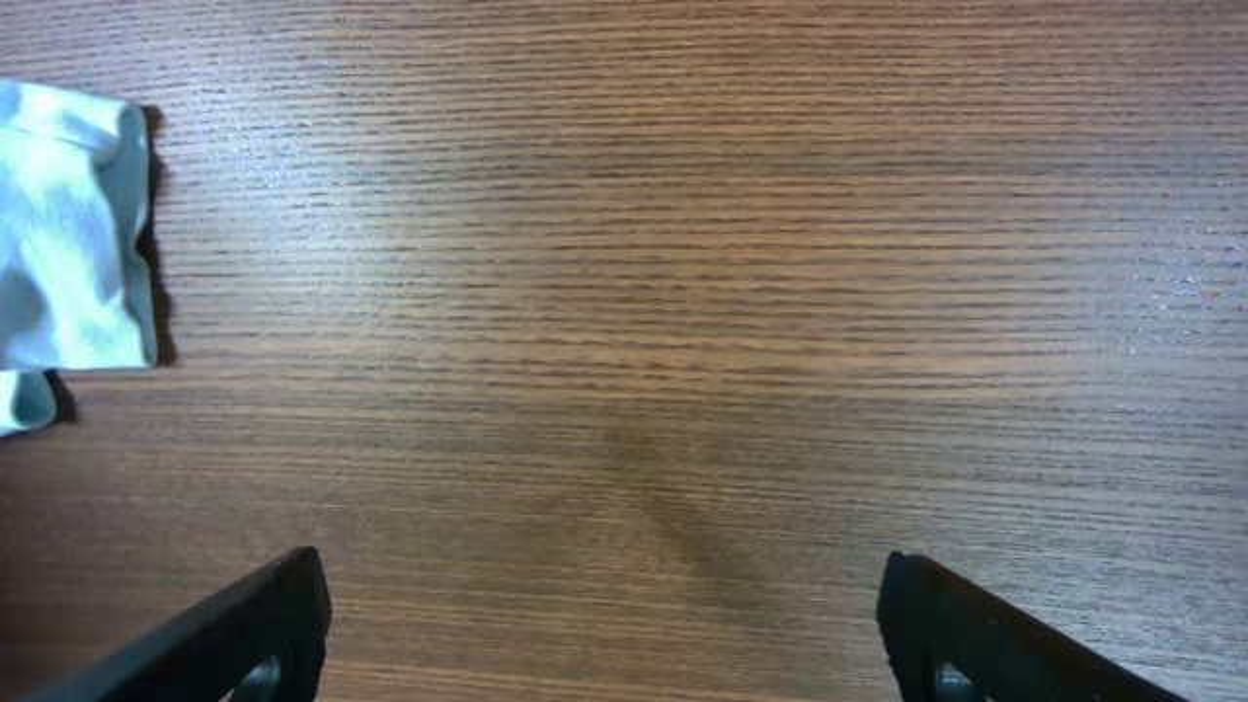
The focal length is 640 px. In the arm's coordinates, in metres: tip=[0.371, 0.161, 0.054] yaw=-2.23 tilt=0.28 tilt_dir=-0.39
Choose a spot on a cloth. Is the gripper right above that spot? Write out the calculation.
Cloth: pixel (75, 283)
Where the gripper would land: (639, 446)
Offset right in the image: about -0.148 m
Offset up in the image: about 0.039 m
Image right, in the arm's axes = (cos(yaw), sin(yaw)) = (cos(-2.23), sin(-2.23)) = (-0.612, -0.790)
Image up, in the arm's axes = (-sin(yaw), cos(yaw)) = (0.790, -0.612)
Move = offset right * image right + offset up * image up = -0.148 * (-0.612, -0.790) + 0.039 * (0.790, -0.612) = (0.121, 0.093) m
New position = tip + move = (0.371, 0.161) + (0.121, 0.093) = (0.492, 0.254) m
Distance to move = sqrt(0.121^2 + 0.093^2) = 0.153 m
Lined up (within 0.02 m)? 0.153 >= 0.02, so no
